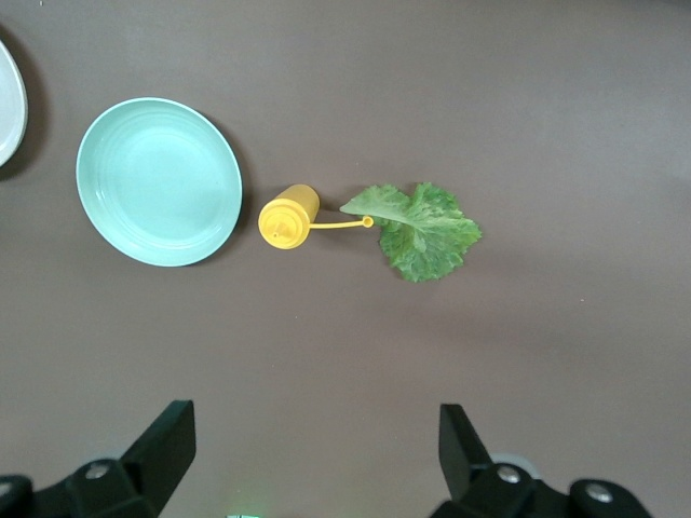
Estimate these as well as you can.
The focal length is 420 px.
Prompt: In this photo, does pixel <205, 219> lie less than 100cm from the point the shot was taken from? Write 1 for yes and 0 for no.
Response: 1

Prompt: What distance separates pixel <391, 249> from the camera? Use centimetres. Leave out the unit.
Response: 53.0

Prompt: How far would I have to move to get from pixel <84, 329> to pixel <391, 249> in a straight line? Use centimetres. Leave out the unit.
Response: 44.0

